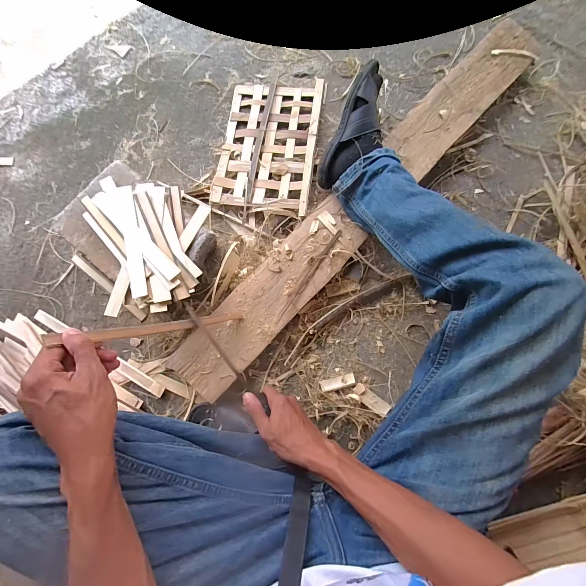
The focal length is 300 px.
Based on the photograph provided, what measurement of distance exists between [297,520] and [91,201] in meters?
0.642

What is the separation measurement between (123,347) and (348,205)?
570mm

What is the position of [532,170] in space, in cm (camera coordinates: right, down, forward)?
(54.9, -28.2, 69.8)

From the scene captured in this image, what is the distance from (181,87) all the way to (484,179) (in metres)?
0.784

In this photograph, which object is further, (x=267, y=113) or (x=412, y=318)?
(x=267, y=113)

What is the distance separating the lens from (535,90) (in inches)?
28.72

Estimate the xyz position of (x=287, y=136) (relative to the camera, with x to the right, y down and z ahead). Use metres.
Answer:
(-0.014, -0.379, 0.736)

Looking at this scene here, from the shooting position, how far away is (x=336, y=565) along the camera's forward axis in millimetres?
315

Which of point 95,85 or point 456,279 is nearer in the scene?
point 456,279

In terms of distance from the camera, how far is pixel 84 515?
0.256 m

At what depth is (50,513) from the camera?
27.6 centimetres

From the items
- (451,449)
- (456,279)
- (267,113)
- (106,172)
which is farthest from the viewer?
(267,113)

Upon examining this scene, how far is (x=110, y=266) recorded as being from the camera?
59.7 cm

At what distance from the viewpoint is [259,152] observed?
28.21 inches

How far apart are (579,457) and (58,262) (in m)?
1.135

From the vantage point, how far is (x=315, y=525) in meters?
0.357

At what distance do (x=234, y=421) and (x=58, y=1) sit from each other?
122.2 centimetres

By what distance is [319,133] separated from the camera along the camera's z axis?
75.5cm

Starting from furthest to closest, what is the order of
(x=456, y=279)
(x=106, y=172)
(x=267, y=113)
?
(x=267, y=113) > (x=106, y=172) > (x=456, y=279)

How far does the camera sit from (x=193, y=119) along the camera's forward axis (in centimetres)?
77.4

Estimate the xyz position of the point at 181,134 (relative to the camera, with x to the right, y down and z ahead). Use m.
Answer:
(-0.283, -0.401, 0.770)

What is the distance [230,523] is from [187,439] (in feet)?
0.416

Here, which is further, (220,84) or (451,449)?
(220,84)
